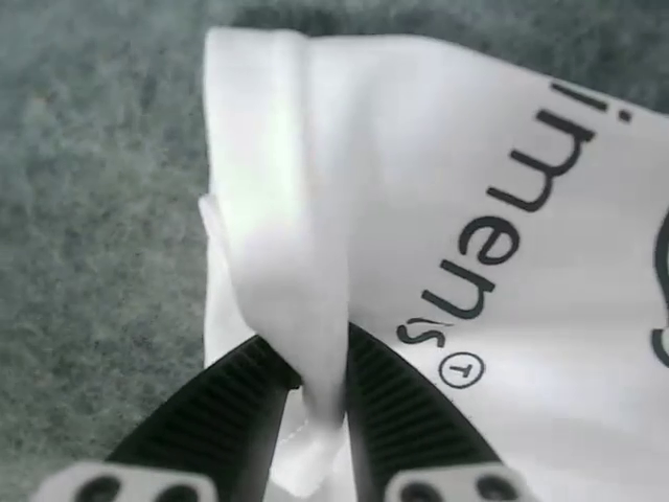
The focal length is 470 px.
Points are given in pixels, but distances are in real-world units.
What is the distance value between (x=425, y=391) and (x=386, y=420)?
0.46 inches

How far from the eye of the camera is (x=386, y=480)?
0.260 ft

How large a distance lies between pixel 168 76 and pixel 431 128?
52 mm

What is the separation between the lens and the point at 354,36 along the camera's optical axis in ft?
0.29

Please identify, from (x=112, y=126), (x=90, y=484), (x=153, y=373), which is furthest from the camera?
(x=153, y=373)

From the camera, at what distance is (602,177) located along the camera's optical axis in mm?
95

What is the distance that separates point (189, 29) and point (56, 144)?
38mm

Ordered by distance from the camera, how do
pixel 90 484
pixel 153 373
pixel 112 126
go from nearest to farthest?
pixel 90 484 → pixel 112 126 → pixel 153 373

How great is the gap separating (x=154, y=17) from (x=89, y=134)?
2.8cm

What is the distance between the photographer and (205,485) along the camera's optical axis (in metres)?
0.07

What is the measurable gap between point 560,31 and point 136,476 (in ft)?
0.35

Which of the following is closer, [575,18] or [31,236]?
[575,18]

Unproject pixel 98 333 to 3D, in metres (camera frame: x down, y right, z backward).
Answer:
(0.021, -0.063, -0.121)

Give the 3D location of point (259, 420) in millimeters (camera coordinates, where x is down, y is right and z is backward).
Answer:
(34, -17, -95)

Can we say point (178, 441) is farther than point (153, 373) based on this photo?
No

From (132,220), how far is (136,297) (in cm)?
2.1

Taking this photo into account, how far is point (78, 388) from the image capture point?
13.0cm

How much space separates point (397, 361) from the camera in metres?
0.11

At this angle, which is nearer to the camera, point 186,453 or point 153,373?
point 186,453

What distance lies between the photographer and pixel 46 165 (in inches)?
3.95

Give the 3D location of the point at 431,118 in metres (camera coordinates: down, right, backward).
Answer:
(-0.026, 0.017, -0.092)

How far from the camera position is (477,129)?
0.09 m

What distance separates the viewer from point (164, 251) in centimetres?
11.0
